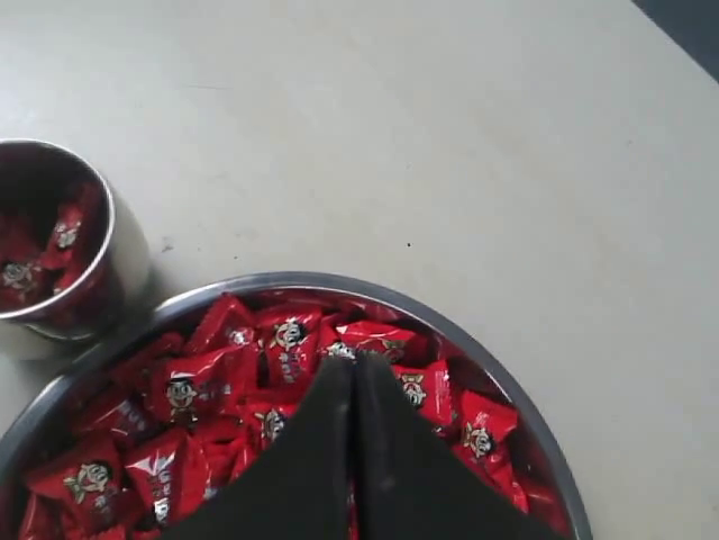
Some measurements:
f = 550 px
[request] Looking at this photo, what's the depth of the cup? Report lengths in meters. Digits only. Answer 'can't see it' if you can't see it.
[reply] 0.210
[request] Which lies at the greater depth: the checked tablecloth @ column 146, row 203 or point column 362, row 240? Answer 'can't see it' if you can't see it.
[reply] can't see it
